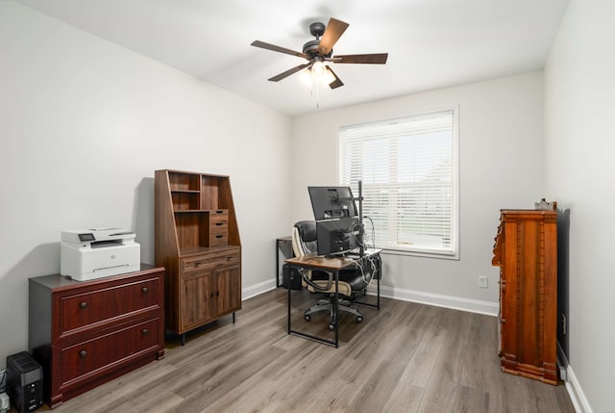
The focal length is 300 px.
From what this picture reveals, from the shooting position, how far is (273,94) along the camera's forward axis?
13.4 feet

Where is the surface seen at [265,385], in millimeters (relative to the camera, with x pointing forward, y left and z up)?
(2215, 309, -1323)

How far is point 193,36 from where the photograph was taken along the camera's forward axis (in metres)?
2.65

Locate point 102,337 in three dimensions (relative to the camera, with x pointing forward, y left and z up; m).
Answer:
(2.21, 1.51, -0.96)

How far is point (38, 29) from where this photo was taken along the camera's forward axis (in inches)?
91.0

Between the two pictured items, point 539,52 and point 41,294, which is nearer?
point 41,294

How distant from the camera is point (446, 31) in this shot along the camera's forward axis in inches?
101

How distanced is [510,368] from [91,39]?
4.41 m

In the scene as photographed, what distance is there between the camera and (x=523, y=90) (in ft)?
11.1

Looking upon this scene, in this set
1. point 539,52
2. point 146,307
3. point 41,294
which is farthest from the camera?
point 539,52

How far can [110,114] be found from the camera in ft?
9.02

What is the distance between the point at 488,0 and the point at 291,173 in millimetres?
3464

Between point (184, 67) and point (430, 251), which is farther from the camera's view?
point (430, 251)

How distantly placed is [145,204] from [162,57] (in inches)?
59.2

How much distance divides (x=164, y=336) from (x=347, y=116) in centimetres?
368

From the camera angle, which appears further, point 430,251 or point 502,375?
point 430,251

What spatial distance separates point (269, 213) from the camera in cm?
462

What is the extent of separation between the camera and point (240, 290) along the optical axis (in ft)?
11.1

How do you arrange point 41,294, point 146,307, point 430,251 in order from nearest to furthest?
1. point 41,294
2. point 146,307
3. point 430,251

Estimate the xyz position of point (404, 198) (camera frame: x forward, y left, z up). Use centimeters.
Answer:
(417, -135, 11)

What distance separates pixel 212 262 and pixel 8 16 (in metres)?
2.46

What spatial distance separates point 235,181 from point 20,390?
2.76 m

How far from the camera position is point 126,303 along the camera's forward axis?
2354mm
